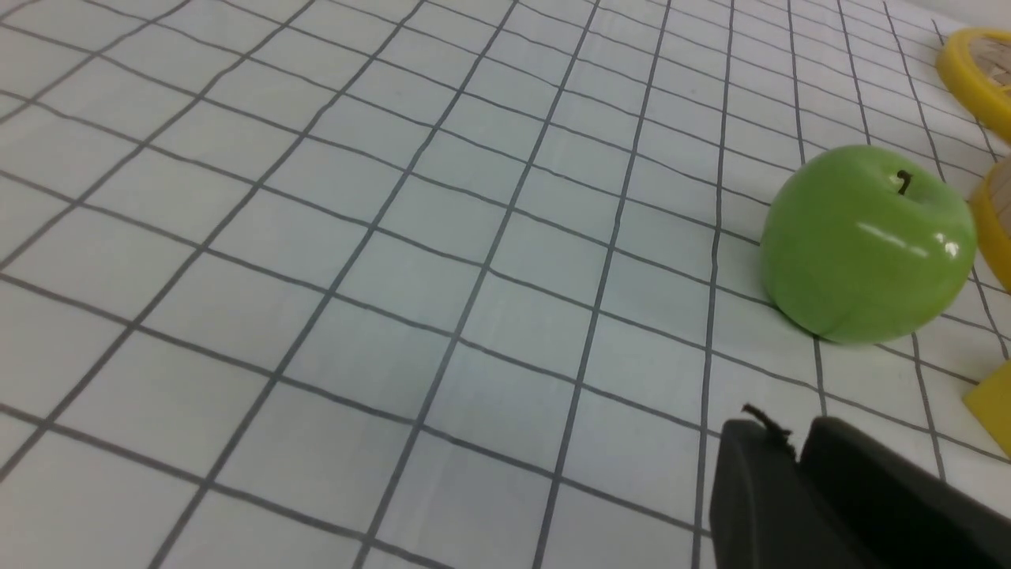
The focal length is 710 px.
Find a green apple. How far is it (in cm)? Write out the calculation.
Location: (869, 235)
Edges: (809, 330), (919, 167)
Span in the image = √((919 - 809)² + (330 - 167)²) = 197 px
Real span ≈ 7.8 cm
Distance from the camera = focal length × real span / span in the image = 710 × 7.8 / 197 = 28.1 cm
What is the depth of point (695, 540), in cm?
23.1
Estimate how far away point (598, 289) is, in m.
0.298
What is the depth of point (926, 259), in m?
0.269
